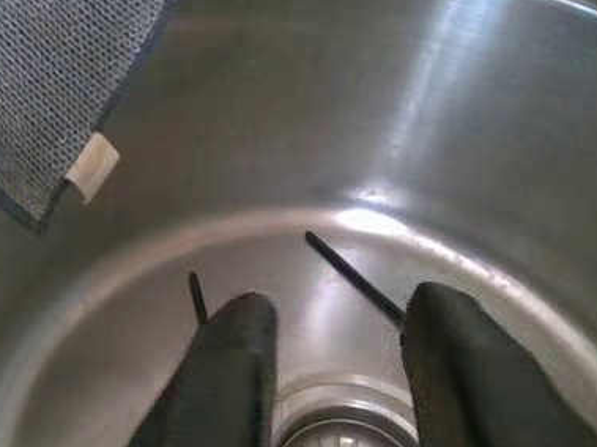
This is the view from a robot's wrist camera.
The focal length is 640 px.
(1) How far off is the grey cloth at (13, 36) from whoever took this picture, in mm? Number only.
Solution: 220
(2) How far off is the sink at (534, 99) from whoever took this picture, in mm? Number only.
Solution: 328
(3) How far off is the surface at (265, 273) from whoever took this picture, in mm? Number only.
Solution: 391
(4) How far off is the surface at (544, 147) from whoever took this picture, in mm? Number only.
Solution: 337
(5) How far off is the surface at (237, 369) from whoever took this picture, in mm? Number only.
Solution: 73
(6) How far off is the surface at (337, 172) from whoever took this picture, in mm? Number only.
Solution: 378
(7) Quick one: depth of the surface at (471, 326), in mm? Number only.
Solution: 81
